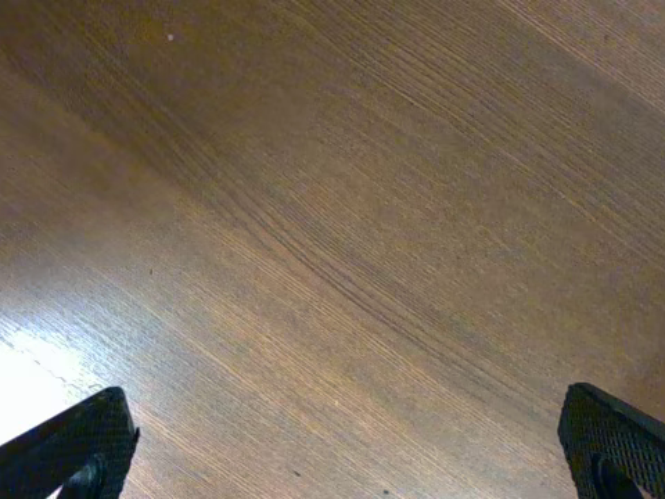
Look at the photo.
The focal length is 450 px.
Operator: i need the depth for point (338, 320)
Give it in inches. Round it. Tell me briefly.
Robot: The depth of point (338, 320) is 15in.
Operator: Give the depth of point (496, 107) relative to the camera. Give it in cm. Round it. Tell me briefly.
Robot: Seen from the camera, point (496, 107) lies at a depth of 36cm.
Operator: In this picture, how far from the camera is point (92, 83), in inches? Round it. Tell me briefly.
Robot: From the viewpoint of this photo, point (92, 83) is 16in away.
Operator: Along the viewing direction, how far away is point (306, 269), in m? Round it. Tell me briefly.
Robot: Point (306, 269) appears at a camera distance of 0.38m.
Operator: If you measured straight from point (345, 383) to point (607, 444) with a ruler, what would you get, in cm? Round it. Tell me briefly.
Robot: The distance of point (345, 383) from point (607, 444) is about 30cm.
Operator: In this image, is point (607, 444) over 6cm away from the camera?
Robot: yes
